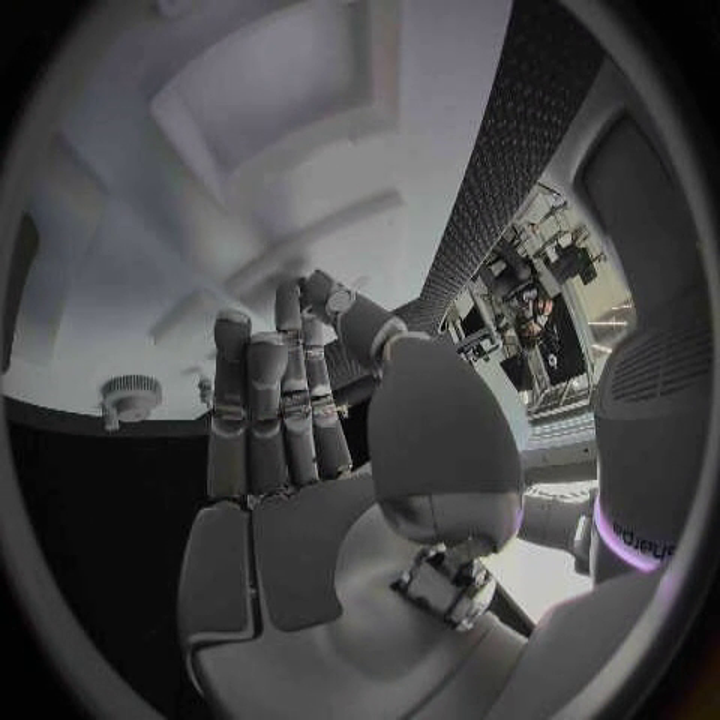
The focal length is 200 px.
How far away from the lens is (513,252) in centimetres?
169.3

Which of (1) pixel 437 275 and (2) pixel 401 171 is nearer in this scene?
(2) pixel 401 171

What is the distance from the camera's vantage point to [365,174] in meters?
0.083

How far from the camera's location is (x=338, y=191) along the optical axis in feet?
0.281

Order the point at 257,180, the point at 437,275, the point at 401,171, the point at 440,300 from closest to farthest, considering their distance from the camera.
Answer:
1. the point at 257,180
2. the point at 401,171
3. the point at 437,275
4. the point at 440,300

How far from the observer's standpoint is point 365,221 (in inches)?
4.14

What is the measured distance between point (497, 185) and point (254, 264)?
19.6cm

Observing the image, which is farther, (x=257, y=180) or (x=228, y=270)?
(x=228, y=270)

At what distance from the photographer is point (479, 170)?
105 mm

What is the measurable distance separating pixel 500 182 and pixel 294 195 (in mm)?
168

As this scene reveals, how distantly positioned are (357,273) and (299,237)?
0.058 metres

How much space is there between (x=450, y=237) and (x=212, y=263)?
0.650 ft

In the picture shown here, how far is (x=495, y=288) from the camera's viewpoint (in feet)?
6.751

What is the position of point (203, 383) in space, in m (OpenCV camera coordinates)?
(-0.141, 0.018, 0.155)

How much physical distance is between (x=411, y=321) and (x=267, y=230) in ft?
0.987

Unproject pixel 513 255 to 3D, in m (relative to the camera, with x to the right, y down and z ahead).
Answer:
(1.736, -0.905, 1.693)

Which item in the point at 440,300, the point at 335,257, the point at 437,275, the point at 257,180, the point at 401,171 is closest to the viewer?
the point at 257,180

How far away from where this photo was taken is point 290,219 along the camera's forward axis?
88 millimetres

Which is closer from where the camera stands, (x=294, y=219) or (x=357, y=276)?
(x=294, y=219)

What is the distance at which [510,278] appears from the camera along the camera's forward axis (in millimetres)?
1838

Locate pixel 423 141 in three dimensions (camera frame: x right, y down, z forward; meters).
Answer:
(0.034, -0.087, 0.075)

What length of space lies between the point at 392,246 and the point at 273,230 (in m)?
0.084

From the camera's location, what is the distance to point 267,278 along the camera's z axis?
0.112m
